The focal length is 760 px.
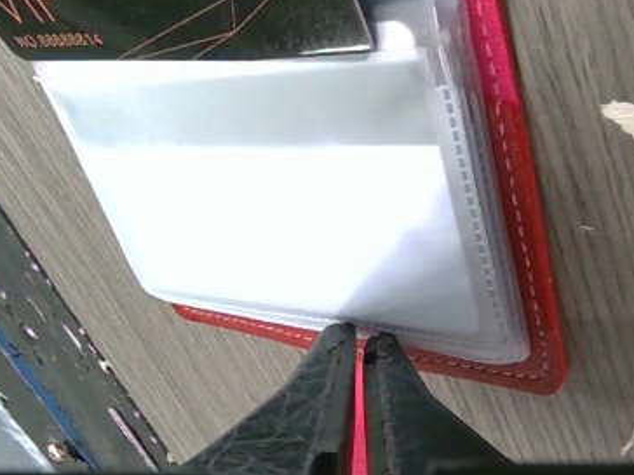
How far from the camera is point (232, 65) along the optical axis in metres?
0.122

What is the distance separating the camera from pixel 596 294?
12.0 centimetres

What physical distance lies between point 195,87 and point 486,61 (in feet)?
0.168

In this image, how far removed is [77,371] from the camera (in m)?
0.275

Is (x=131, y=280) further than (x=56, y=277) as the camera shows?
No

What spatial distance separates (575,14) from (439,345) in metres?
0.062

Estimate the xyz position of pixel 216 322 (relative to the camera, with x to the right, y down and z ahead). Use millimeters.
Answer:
(-24, 21, 189)

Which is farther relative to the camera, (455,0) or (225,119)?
(225,119)

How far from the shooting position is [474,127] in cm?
10.6

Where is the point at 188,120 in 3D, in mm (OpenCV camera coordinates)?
(-22, -21, 136)

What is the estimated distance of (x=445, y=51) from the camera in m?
0.100

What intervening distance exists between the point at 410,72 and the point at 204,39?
35 mm

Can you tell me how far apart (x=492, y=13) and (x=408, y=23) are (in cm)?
1.1

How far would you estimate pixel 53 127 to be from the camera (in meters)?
0.188

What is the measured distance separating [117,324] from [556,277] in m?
0.150

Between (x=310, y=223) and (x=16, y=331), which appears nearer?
(x=310, y=223)

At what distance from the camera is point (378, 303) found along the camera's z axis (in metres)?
0.135

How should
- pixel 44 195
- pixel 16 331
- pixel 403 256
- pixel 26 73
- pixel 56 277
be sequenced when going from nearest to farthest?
pixel 403 256 < pixel 26 73 < pixel 44 195 < pixel 56 277 < pixel 16 331

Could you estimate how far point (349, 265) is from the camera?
13.3 centimetres

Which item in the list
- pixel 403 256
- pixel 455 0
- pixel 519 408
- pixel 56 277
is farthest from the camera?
pixel 56 277

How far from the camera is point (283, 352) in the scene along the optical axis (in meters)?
0.187

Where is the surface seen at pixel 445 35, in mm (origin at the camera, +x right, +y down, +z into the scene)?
(17, -27, 100)

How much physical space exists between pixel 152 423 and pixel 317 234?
156mm
